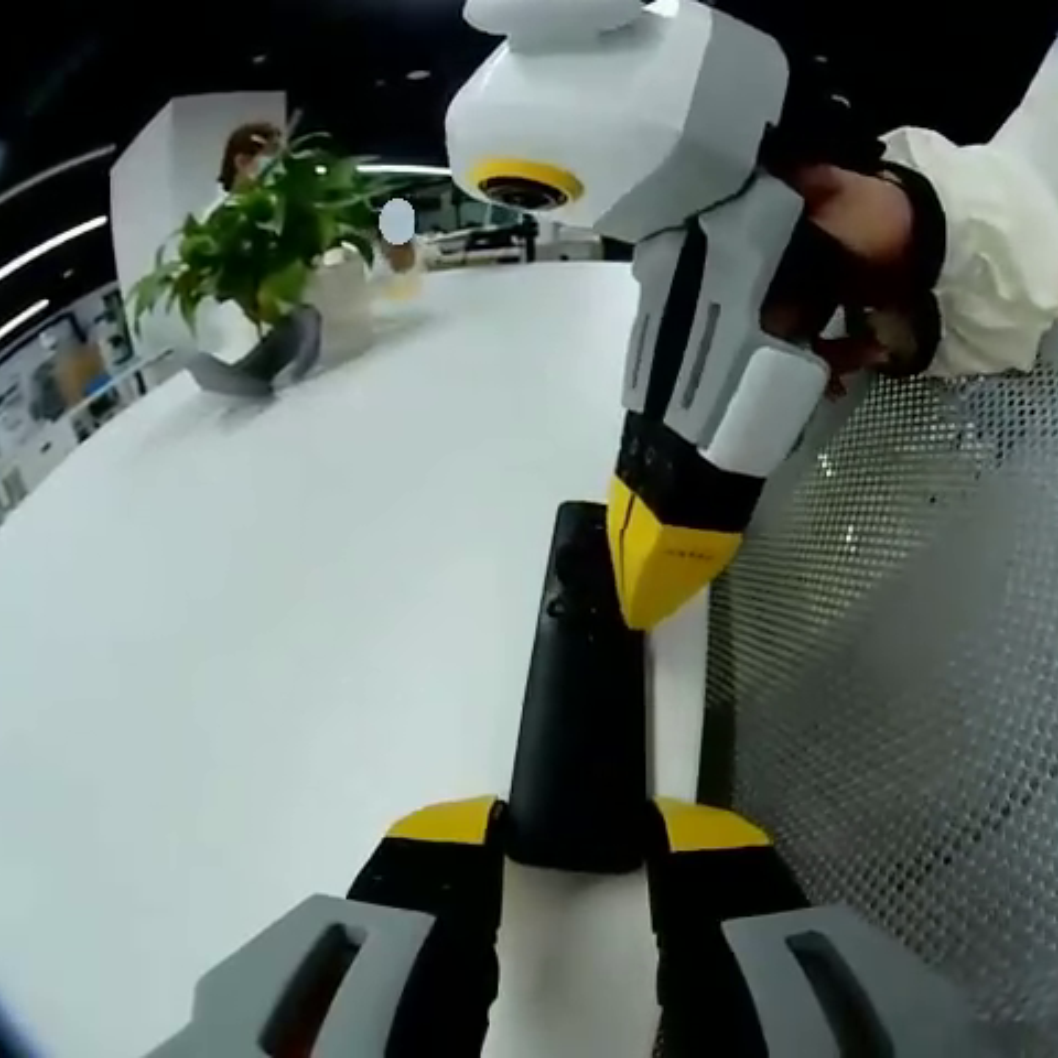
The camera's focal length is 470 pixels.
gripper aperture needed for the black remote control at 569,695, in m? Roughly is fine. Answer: About 0.04 m
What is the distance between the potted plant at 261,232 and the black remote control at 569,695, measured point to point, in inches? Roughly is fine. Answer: About 23 in
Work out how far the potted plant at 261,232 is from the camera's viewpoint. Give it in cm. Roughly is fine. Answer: About 33 cm
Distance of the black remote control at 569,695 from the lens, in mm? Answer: About 141 mm
